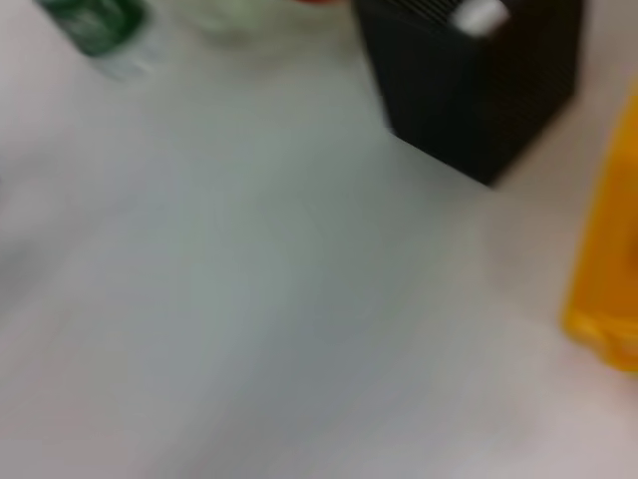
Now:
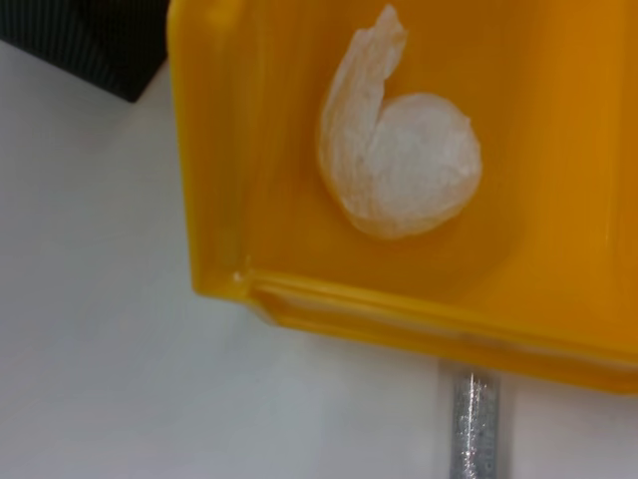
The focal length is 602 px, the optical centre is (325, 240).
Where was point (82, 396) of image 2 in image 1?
[432, 392]
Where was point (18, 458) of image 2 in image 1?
[384, 426]
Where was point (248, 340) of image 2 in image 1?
[566, 376]
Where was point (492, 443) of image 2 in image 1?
out of view
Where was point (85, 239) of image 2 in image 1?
[441, 279]
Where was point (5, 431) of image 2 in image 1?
[377, 405]
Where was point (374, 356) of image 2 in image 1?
out of view
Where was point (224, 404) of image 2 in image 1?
[543, 421]
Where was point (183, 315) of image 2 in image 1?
[513, 347]
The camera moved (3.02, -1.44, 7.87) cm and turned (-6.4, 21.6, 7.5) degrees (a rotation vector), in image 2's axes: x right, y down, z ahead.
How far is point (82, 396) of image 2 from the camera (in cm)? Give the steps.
Same point in image 1: (432, 392)
Lens distortion: small
Without the rotation = (432, 392) rotated by (6.4, -21.6, -7.5) degrees = (217, 322)
Disparity in x = 217 − 82 = 135 px
Pixels from centre = 217 − 325 = -108 px
Depth = (focal length × move right − pixels from centre × move ahead) ÷ disparity = (602 × 3.02 − (-108) × 7.87) ÷ 135 = (1818.04 − (-849.96)) ÷ 135 = 2668 ÷ 135 = 19.8 cm
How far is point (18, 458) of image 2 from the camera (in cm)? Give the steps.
Same point in image 1: (384, 426)
Lens distortion: small
Without the rotation = (384, 426) rotated by (6.4, -21.6, -7.5) degrees = (174, 364)
Disparity in x = 174 − 18 = 156 px
Pixels from centre = 174 − 325 = -151 px
Depth = (focal length × move right − pixels from centre × move ahead) ÷ disparity = (602 × 3.02 − (-151) × 7.87) ÷ 156 = (1818.04 − (-1188.37)) ÷ 156 = 3006.41 ÷ 156 = 19.3 cm
